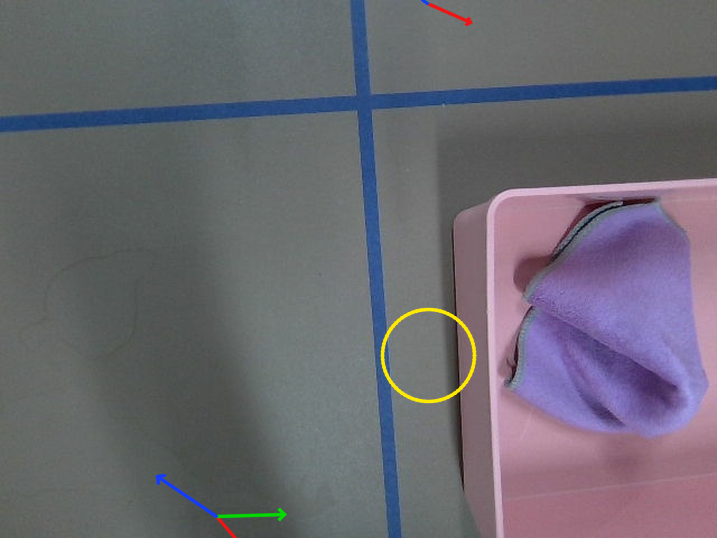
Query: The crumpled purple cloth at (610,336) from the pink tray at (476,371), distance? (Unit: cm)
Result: It comes to 9.0 centimeters.
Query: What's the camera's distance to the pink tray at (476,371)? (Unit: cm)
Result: About 32.5 centimeters.
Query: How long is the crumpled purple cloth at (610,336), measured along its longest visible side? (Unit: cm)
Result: 16.8 centimeters, roughly.
